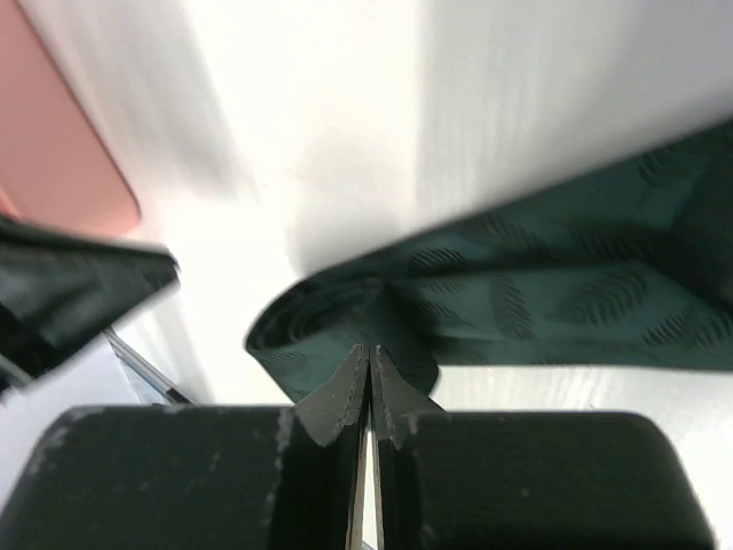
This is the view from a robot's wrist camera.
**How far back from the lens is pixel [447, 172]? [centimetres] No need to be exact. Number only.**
18

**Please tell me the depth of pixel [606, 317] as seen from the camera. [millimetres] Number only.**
155

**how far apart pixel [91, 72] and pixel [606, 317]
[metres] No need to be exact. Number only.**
0.38

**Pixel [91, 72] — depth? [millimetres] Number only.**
334

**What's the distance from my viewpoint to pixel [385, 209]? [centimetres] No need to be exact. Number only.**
21

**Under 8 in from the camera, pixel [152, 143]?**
No.

